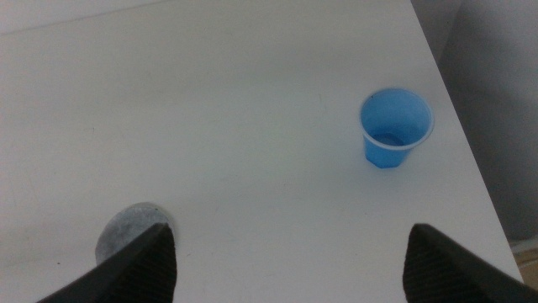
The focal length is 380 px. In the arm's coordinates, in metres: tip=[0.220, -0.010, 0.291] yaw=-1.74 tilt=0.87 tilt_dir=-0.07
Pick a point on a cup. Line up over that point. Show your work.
Cup: at (395, 126)
Spot straight below the gripper: below the picture
Gap right in the picture ≈ 0.106 m
Gap up in the picture ≈ 0.206 m
Picture right, in the arm's axes = (cos(yaw), sin(yaw)) = (cos(-1.74), sin(-1.74)) = (-0.168, -0.986)
Picture up, in the arm's axes = (-sin(yaw), cos(yaw)) = (0.986, -0.168)
Move = gap right × picture right + gap up × picture up = 0.106 × (-0.168, -0.986) + 0.206 × (0.986, -0.168) = (0.185, -0.139) m
New position = tip + move = (0.220, -0.010) + (0.185, -0.139) = (0.405, -0.149) m
Distance to move = √(0.185² + (-0.139)²) = 0.231 m
Lined up to begin with (within 0.02 m)? 0.231 ≥ 0.02, so no
